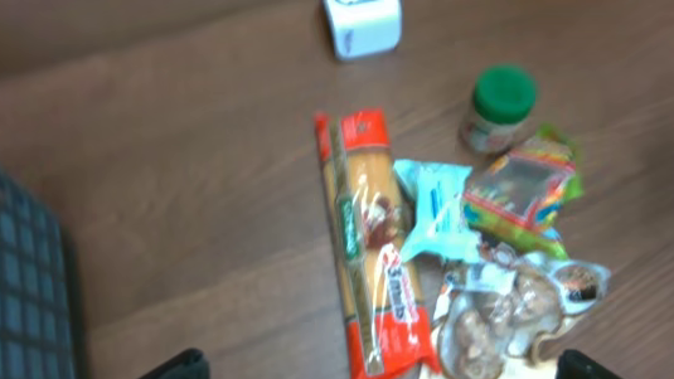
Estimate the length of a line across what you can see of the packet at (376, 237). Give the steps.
True size ≈ 28.8 cm
Edges: (360, 112), (394, 378)
Apparent size = sqrt((394 - 360)^2 + (378 - 112)^2) = 268 px
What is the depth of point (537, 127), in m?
0.515
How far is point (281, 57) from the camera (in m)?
0.553
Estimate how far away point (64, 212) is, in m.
0.458
